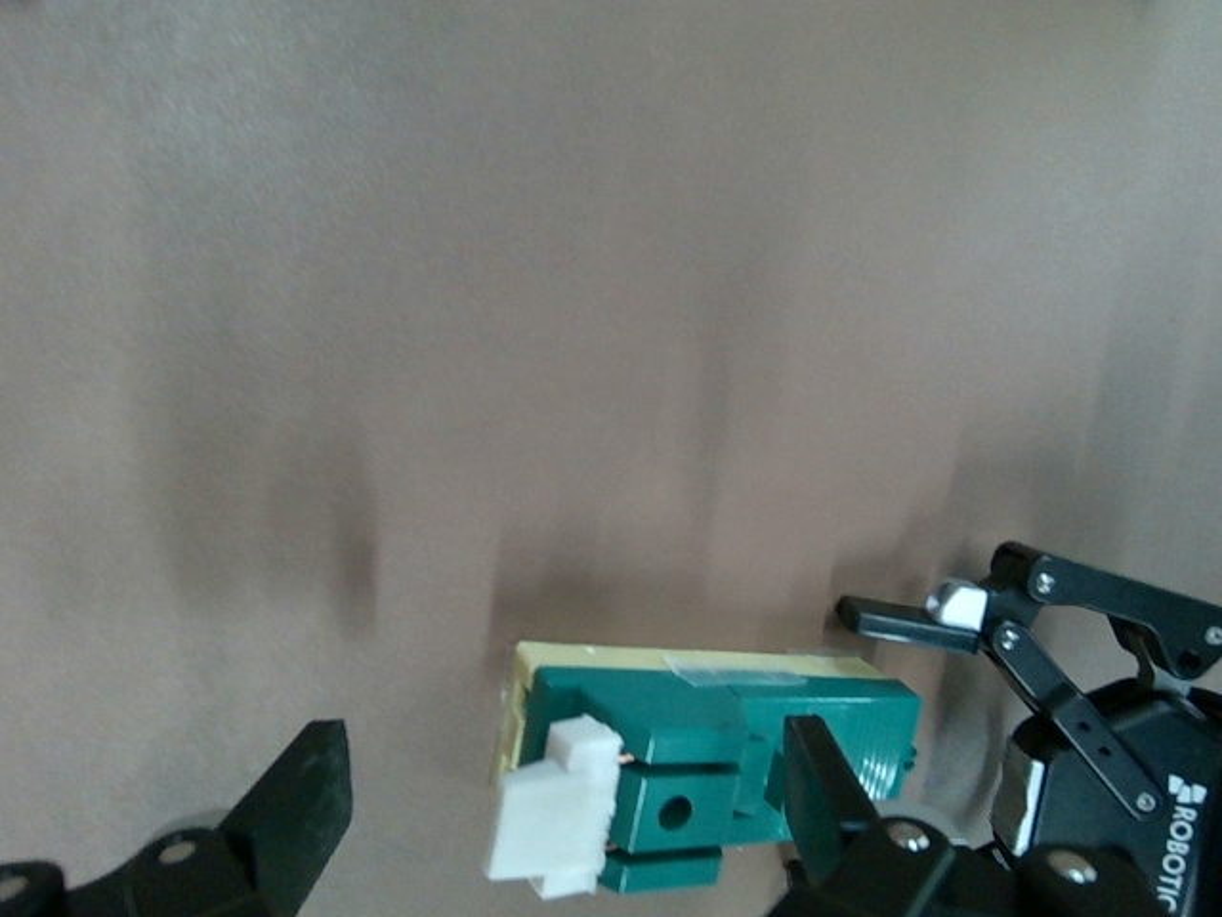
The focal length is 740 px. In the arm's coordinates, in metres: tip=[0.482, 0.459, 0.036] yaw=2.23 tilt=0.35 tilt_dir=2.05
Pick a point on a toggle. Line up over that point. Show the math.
Toggle: pixel (552, 805)
Spot straight below the gripper: (566, 730)
Offset right in the image ≈ -0.006 m
Offset up in the image ≈ -0.012 m
Image right, in the arm's axes = (cos(yaw), sin(yaw)) = (cos(2.23), sin(2.23)) = (-0.612, 0.790)
Image up, in the arm's axes = (-sin(yaw), cos(yaw)) = (-0.790, -0.612)
Move = offset right × image right + offset up × image up = -0.006 × (-0.612, 0.790) + (-0.012) × (-0.790, -0.612) = (0.013, 0.003) m
Goal = tip + move = (0.482, 0.459) + (0.013, 0.003) = (0.495, 0.462) m
Distance to move = √(0.013² + 0.003²) = 0.013 m
Already lined up (within 0.02 m)? 0.013 < 0.02, so yes
